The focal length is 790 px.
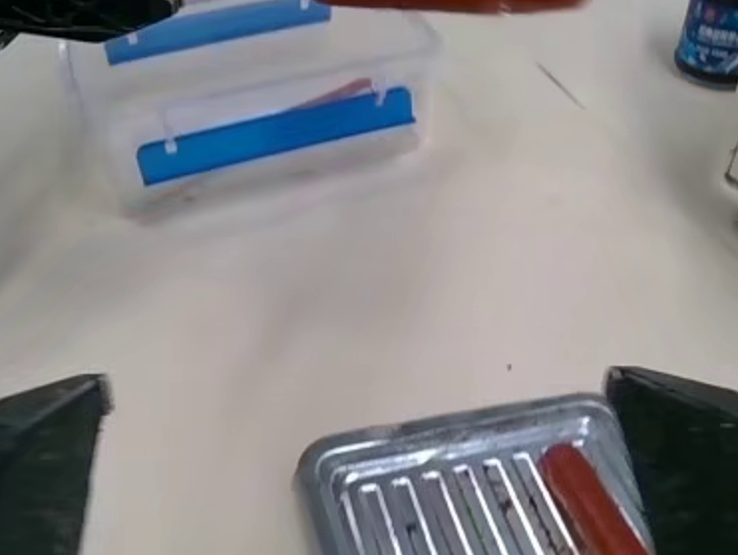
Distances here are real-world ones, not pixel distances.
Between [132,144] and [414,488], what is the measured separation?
0.23 metres

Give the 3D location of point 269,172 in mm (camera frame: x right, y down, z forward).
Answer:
(-58, -61, 460)

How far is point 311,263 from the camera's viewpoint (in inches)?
16.15

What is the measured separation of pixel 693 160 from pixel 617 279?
120 mm

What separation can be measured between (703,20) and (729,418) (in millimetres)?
505

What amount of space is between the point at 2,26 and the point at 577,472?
0.27 metres

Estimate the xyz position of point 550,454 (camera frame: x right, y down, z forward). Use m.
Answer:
(0.070, 0.068, 0.305)

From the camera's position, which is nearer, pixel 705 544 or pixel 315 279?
pixel 705 544

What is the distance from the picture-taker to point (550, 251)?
1.363 feet

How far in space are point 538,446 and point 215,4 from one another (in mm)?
362

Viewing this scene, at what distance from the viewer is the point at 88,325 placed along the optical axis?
1.239 feet

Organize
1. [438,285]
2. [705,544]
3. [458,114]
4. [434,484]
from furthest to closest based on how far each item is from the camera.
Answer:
[458,114] → [438,285] → [434,484] → [705,544]

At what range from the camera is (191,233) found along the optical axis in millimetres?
430

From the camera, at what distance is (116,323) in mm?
379

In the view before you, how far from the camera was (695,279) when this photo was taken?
397mm

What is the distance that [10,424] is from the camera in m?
0.08

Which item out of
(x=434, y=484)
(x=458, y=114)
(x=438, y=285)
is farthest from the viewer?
(x=458, y=114)

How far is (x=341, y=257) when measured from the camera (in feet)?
1.35

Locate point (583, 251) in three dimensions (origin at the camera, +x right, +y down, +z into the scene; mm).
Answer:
(110, -13, 415)

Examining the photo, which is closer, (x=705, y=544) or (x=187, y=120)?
(x=705, y=544)

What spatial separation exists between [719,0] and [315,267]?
1.017 ft

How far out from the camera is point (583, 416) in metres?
0.32
